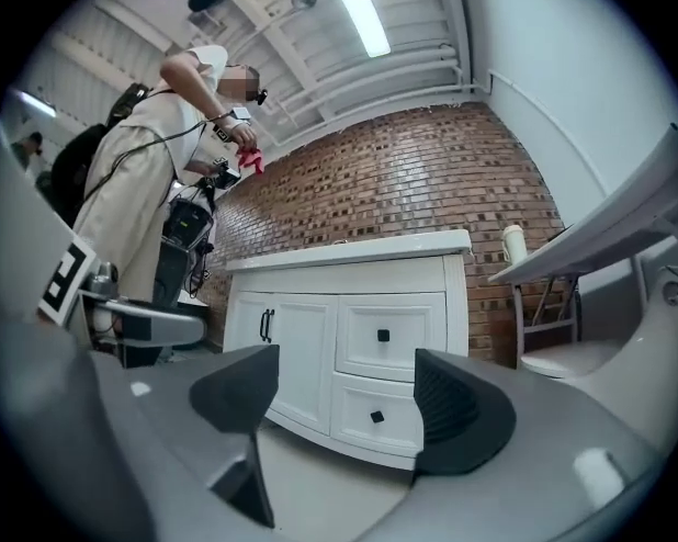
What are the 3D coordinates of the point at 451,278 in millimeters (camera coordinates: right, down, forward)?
(264, 17, 344)

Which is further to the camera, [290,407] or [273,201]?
[273,201]

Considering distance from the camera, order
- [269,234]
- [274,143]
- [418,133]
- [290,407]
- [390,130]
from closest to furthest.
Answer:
1. [290,407]
2. [418,133]
3. [390,130]
4. [269,234]
5. [274,143]

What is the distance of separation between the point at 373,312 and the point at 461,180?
970 millimetres

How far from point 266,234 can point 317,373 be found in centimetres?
147.8

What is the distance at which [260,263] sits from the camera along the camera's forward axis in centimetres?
64.3

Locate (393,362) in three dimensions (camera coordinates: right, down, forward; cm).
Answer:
(13.2, 22.4, 36.4)

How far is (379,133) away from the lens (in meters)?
1.179

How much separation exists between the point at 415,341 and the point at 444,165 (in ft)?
3.592

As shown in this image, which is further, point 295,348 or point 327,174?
point 327,174

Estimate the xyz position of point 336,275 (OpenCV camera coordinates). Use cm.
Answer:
(-0.8, 1.5, 50.2)

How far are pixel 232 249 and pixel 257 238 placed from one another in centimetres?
58.8

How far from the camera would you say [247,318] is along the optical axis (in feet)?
2.207

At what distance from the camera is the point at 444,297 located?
34.3 cm

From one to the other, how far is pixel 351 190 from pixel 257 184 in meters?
1.640

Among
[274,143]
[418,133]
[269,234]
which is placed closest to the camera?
[418,133]

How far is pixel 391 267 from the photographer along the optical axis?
42.6 cm

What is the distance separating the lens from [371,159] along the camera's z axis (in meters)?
1.142

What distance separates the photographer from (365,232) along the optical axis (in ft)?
3.330

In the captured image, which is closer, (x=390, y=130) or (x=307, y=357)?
(x=307, y=357)

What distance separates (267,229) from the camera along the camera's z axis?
5.205 ft

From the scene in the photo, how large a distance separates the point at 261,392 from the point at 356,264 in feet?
1.404

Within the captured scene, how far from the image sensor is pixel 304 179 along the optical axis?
1492 mm
